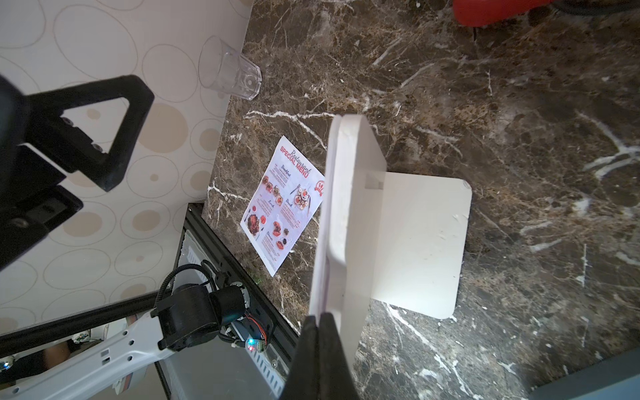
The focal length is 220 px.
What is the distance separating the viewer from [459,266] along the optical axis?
0.792 ft

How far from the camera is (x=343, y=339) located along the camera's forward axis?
15.0cm

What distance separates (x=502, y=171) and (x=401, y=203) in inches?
4.04

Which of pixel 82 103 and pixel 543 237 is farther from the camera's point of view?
pixel 543 237

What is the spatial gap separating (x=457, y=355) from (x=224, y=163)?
0.524 m

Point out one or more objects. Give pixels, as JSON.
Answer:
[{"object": "clear glass", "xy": [230, 69]}]

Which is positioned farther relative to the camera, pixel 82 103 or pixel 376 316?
pixel 376 316

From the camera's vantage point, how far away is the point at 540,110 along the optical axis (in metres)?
0.209

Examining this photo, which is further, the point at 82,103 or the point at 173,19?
the point at 173,19

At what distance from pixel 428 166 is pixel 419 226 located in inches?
2.64

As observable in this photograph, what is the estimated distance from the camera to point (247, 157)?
47.4 cm

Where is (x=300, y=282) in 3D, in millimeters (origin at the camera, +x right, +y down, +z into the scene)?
(-32, 135, 386)

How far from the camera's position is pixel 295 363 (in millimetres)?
68

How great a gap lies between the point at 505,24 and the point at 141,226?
76.0 centimetres

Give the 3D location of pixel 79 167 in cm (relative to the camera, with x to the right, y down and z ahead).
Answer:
(-16.7, -2.1, 15.6)

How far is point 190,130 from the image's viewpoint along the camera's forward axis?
0.553 metres

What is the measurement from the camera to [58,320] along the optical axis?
52.6 centimetres

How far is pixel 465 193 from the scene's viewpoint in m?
0.238
